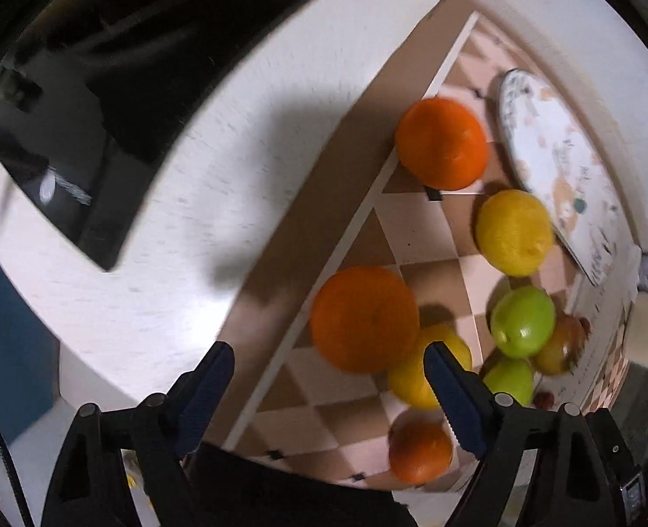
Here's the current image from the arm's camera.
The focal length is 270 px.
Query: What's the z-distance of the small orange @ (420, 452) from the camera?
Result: 15.1 cm.
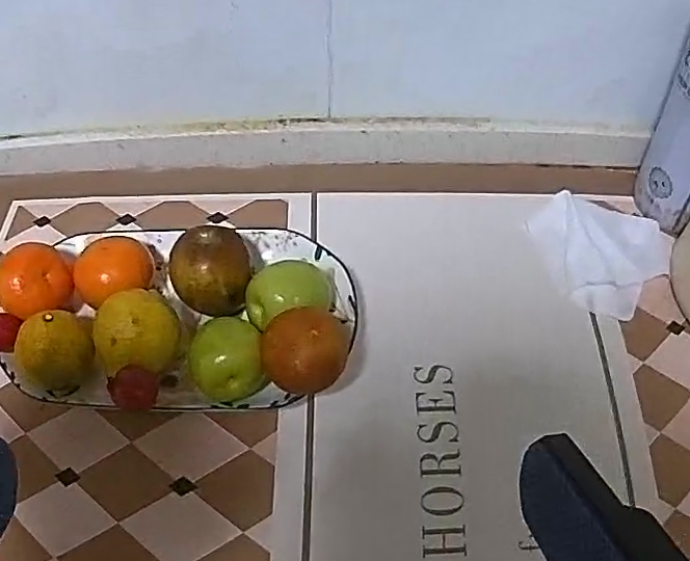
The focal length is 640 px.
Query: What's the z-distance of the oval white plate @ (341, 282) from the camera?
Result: 46.7 cm.
